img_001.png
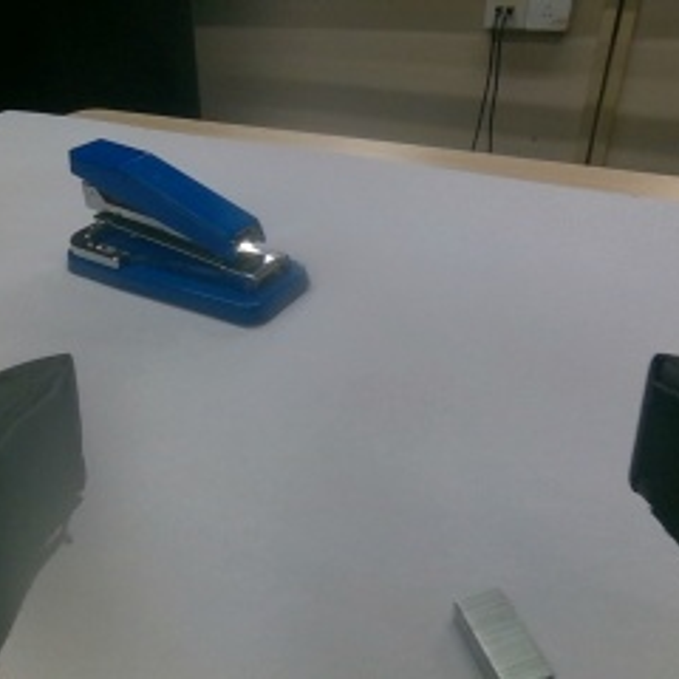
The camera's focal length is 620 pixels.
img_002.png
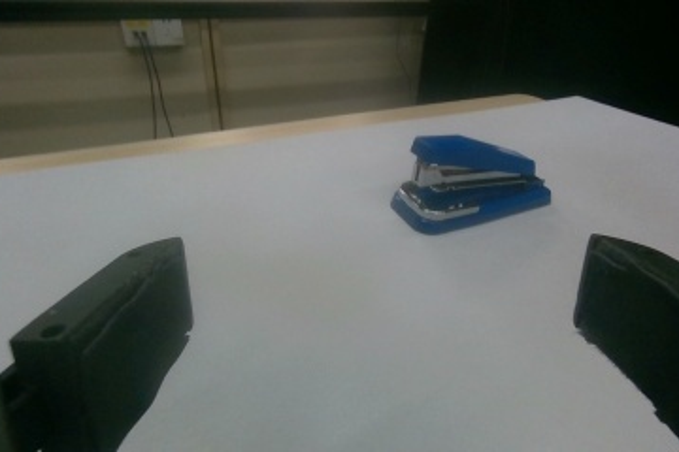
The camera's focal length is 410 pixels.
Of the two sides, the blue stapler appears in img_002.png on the right.
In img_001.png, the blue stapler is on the left.
